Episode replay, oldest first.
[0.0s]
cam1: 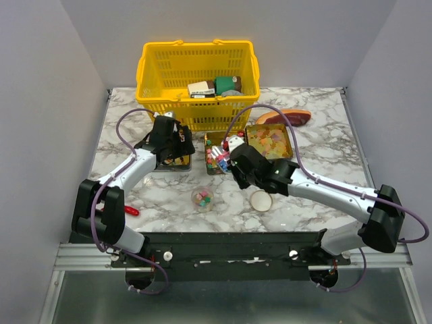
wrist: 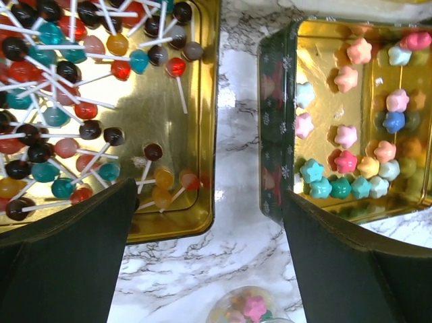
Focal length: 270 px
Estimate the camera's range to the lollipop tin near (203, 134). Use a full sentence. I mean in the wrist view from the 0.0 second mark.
The camera sees the lollipop tin near (203, 134) at a depth of 21.1 centimeters.
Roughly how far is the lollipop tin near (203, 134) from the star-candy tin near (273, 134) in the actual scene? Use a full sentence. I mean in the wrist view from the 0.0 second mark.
As the crow flies, the lollipop tin near (203, 134) to the star-candy tin near (273, 134) is 5.8 centimeters.
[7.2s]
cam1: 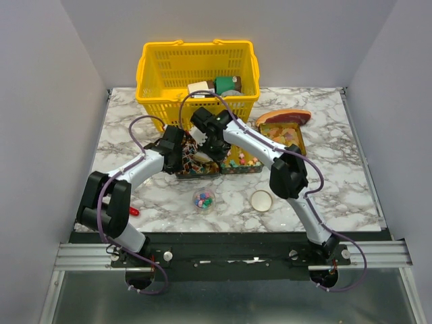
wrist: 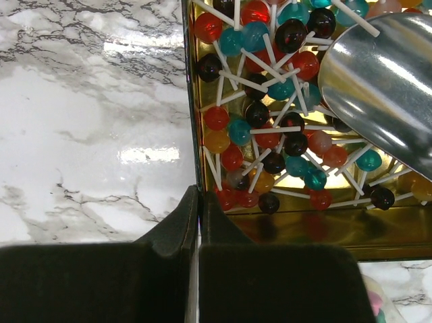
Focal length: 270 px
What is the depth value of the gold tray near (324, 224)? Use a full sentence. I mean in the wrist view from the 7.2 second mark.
The depth at the gold tray near (324, 224) is 17.0 centimeters.
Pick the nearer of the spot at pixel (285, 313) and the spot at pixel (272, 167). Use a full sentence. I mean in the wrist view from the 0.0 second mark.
Of the spot at pixel (285, 313) and the spot at pixel (272, 167), the one in front from the camera's view is the spot at pixel (272, 167).
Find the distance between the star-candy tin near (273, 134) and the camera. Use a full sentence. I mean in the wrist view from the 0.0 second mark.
The depth at the star-candy tin near (273, 134) is 21.9 centimeters.
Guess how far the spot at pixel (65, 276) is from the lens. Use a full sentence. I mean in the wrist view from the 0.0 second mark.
In camera coordinates, the spot at pixel (65, 276) has a depth of 8.3 centimeters.
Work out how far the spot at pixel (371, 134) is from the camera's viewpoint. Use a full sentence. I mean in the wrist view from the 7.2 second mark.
The estimated depth of the spot at pixel (371, 134) from the camera is 13.2 centimeters.
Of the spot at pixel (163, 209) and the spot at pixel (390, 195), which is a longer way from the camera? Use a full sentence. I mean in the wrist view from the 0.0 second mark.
Between the spot at pixel (390, 195) and the spot at pixel (163, 209), the one that lies farther from the camera is the spot at pixel (390, 195).
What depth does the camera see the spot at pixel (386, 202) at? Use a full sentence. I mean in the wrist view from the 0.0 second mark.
The spot at pixel (386, 202) lies at roughly 27.6 centimeters from the camera.
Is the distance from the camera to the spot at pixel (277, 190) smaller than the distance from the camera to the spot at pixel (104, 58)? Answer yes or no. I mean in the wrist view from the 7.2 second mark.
No
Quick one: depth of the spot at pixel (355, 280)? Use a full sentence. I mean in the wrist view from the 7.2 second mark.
The spot at pixel (355, 280) appears at a camera distance of 3.1 centimeters.
